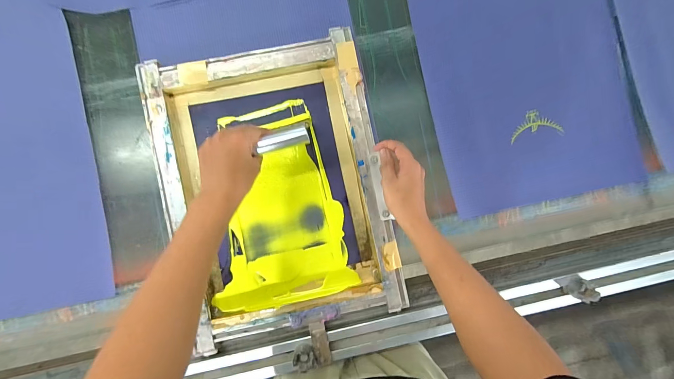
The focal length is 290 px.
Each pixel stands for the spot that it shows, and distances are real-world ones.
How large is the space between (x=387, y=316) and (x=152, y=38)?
64.8 cm

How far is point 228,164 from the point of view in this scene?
14.70 inches

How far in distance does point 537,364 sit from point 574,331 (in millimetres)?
1476

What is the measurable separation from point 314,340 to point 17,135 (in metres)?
0.77

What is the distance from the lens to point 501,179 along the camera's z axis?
1.856 feet

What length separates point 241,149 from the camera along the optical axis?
0.39m

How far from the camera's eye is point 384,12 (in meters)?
0.56

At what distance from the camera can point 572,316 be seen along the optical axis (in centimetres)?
136.9

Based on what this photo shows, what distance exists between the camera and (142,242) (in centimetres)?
52.1

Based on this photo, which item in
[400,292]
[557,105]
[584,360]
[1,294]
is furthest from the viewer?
[584,360]

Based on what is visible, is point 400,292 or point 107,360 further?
point 400,292

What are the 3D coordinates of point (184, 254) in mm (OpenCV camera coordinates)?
(-166, 71, 319)

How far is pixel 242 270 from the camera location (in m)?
0.53

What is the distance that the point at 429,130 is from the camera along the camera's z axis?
0.55 m

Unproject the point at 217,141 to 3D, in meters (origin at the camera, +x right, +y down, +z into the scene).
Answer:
(-0.155, -0.063, 0.382)

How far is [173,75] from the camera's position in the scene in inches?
19.62

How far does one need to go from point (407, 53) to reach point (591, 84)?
378mm

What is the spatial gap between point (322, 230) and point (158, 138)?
1.053ft

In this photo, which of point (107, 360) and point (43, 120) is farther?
point (43, 120)

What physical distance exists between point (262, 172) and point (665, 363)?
6.974 feet

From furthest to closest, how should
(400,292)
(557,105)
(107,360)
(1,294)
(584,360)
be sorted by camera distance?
1. (584,360)
2. (1,294)
3. (557,105)
4. (400,292)
5. (107,360)

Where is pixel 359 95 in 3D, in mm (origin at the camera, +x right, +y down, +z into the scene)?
(40, -166, 520)

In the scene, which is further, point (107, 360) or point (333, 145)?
point (333, 145)
